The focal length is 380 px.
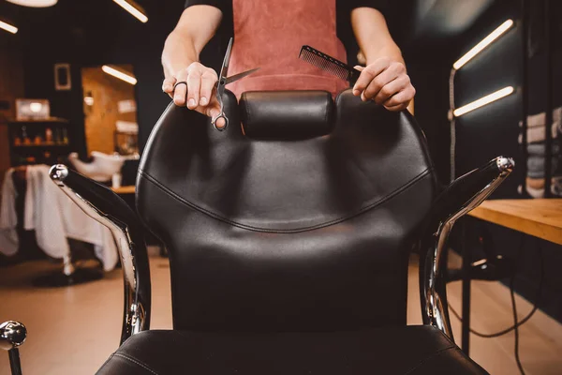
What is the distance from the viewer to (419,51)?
4.88 m

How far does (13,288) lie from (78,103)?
3385 mm

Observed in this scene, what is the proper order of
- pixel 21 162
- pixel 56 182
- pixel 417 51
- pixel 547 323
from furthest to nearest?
pixel 21 162 → pixel 417 51 → pixel 547 323 → pixel 56 182

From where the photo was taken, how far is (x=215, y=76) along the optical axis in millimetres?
729

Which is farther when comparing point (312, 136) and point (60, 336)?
point (60, 336)

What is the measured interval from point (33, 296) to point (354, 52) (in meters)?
3.93

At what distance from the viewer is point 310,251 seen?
33.5 inches

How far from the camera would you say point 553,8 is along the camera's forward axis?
181 centimetres

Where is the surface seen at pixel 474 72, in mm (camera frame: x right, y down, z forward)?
(1888, -1120, 3732)

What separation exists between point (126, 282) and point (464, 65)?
414 centimetres

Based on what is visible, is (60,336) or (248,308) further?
(60,336)

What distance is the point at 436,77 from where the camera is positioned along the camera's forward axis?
4.91 m

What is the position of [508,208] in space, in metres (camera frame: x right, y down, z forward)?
(0.71, 0.07, 1.20)

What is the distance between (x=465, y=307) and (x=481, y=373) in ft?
4.20

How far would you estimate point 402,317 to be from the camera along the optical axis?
2.76 ft

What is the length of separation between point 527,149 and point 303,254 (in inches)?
75.7

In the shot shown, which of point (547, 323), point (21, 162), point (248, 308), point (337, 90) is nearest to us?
point (248, 308)

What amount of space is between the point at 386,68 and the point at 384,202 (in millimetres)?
286

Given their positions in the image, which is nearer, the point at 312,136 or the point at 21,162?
the point at 312,136

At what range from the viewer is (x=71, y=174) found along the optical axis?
61cm

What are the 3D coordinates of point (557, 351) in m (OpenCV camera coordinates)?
(1.47, 0.87, 2.03)

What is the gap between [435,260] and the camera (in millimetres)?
788

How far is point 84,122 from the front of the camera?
238 inches
